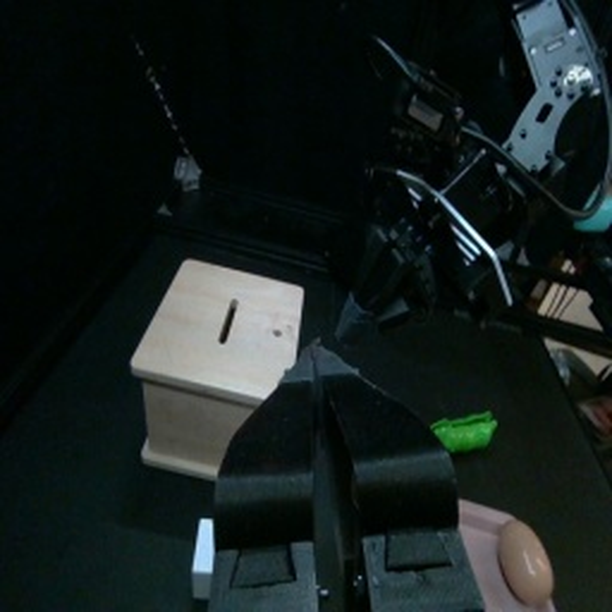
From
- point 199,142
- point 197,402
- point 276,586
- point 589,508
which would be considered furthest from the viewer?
point 199,142

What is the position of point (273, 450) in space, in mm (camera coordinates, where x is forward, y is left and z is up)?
(80, 6, -23)

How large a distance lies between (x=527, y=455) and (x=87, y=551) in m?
0.532

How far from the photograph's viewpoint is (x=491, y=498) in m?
0.449

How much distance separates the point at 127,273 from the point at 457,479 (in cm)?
63.2

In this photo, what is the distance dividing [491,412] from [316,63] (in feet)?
1.899

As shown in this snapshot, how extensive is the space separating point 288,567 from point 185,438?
0.345 metres

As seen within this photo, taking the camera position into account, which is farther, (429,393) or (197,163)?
(197,163)

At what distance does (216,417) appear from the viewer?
36.6 centimetres

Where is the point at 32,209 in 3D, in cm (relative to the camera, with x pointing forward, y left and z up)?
(43.6, 31.7, 8.9)

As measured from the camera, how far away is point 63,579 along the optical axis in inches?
12.61

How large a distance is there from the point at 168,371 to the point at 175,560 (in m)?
0.133

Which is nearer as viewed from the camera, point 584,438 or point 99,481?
point 99,481

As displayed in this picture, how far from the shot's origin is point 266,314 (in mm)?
418

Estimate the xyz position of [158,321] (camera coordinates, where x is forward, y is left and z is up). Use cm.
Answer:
(38.3, 14.5, -1.0)

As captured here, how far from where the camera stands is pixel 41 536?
33.9 centimetres

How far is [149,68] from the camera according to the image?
2.047 feet

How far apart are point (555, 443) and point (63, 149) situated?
73.4cm

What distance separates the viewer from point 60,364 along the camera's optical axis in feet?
1.543

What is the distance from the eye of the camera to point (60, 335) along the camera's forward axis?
0.484m

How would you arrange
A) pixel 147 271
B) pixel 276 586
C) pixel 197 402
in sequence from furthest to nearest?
pixel 147 271
pixel 197 402
pixel 276 586

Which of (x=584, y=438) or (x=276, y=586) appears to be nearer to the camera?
(x=276, y=586)

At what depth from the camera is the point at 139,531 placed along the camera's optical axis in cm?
35.6
